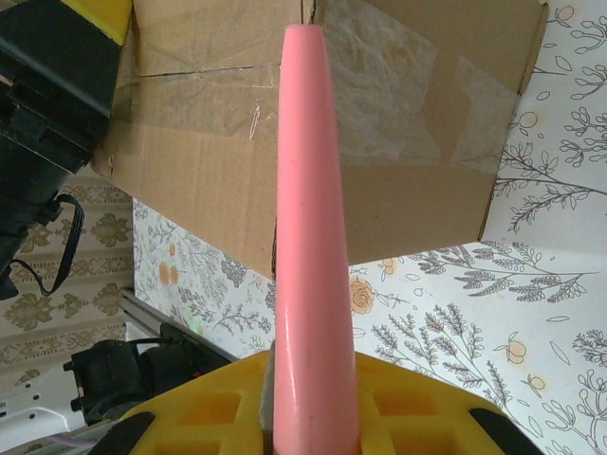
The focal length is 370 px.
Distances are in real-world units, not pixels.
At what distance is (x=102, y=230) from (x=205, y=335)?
1.235 ft

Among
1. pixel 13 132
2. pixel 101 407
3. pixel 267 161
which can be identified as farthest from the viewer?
pixel 101 407

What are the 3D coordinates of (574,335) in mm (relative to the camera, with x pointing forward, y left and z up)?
(196, -144, -58)

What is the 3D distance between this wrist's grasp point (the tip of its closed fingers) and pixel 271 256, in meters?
0.038

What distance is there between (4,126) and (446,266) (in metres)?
0.270

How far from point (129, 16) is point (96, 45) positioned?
28 mm

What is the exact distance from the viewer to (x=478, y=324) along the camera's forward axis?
23.4cm

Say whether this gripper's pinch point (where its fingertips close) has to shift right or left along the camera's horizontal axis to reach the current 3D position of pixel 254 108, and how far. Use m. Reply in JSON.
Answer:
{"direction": "left", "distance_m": 0.018}

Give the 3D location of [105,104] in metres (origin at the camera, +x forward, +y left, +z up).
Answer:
(0.190, 0.104, 0.063)

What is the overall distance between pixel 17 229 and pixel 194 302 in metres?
0.312

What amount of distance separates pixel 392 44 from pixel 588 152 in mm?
130

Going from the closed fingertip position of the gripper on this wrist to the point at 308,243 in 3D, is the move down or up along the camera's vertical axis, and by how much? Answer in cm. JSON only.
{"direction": "up", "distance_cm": 3.3}

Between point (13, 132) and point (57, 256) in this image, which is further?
point (57, 256)

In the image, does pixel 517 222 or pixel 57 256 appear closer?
pixel 517 222

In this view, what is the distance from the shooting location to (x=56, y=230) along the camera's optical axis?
677 millimetres

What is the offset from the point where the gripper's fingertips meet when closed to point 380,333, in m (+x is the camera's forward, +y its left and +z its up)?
(0.197, -0.057, -0.047)

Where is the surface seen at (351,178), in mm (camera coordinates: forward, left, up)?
(139, -17, 18)

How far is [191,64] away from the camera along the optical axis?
0.500ft

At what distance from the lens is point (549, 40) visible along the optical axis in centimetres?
19.9

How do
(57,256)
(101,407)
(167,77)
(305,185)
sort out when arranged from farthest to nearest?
1. (57,256)
2. (101,407)
3. (167,77)
4. (305,185)

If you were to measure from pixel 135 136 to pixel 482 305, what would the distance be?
0.759ft

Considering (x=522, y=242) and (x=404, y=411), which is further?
(x=522, y=242)

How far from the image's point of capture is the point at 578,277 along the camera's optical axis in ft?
0.637

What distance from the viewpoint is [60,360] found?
0.695m

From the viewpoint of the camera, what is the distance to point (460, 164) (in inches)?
7.46

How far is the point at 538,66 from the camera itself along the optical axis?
20.3 centimetres

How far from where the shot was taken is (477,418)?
6.0cm
